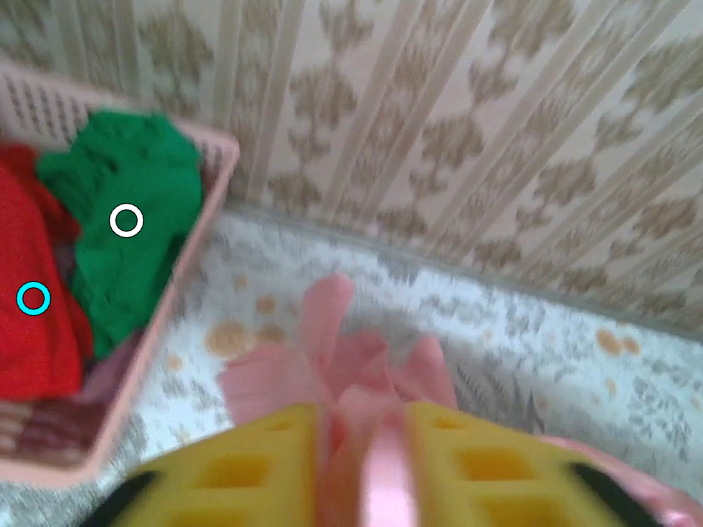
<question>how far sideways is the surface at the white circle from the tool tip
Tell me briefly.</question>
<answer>7.7 inches to the left, more or less.</answer>
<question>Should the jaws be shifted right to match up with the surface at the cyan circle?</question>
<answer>No.</answer>
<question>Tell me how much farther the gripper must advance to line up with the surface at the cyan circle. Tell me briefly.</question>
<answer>That'd be 7.7 inches.</answer>
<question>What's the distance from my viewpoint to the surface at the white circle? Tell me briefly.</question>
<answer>The camera is 14.1 inches from the surface at the white circle.</answer>
